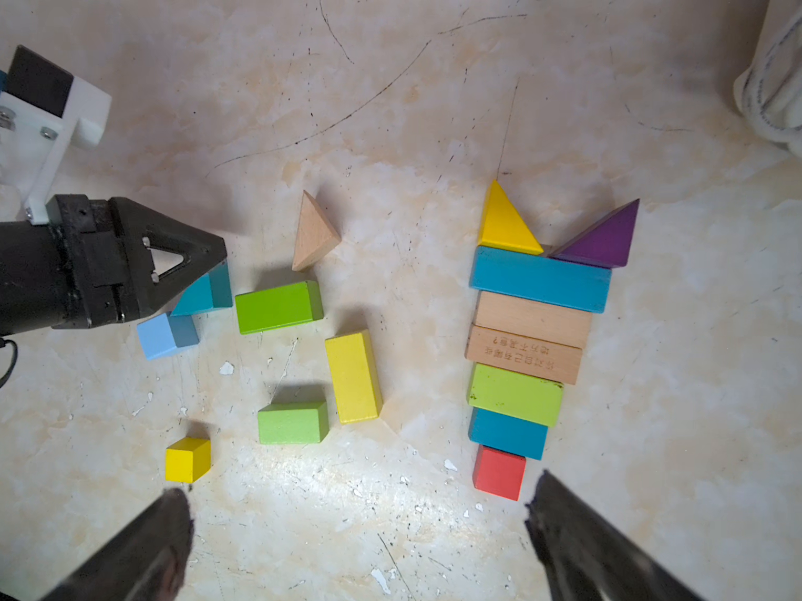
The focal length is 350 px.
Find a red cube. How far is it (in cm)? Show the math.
Position in the image: (501, 471)
Edge pixels: (475, 466), (522, 480)
Size in pixels = √((522 − 475)² + (480 − 466)²) = 49 px
Physical size ≈ 3.4 cm
Depth = focal length × physical size ÷ size in pixels = 350 × 3.4 ÷ 49 = 24.3 cm
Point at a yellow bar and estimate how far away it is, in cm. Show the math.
Position in the image: (353, 376)
Edge pixels: (332, 381), (376, 373)
Size in pixels = √((376 − 332)² + (381 − 373)²) = 45 px
Physical size ≈ 3.4 cm
Depth = focal length × physical size ÷ size in pixels = 350 × 3.4 ÷ 45 = 26.4 cm
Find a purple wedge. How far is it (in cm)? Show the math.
Position in the image: (603, 240)
Edge pixels: (591, 226), (616, 267)
Size in pixels = √((616 − 591)² + (267 − 226)²) = 48 px
Physical size ≈ 3.0 cm
Depth = focal length × physical size ÷ size in pixels = 350 × 3.0 ÷ 48 = 21.9 cm
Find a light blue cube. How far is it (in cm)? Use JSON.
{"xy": [164, 334], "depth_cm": 28.7}
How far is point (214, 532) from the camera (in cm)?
31.2
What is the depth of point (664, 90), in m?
0.251
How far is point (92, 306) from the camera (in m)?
0.188
